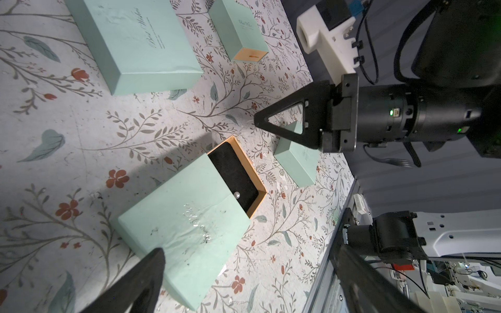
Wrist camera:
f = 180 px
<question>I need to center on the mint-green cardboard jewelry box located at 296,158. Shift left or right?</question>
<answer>right</answer>
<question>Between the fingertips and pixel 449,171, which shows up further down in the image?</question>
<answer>the fingertips</answer>
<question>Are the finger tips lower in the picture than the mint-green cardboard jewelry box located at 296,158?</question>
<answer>yes</answer>
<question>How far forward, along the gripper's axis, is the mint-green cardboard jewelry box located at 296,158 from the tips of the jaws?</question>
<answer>9 inches</answer>
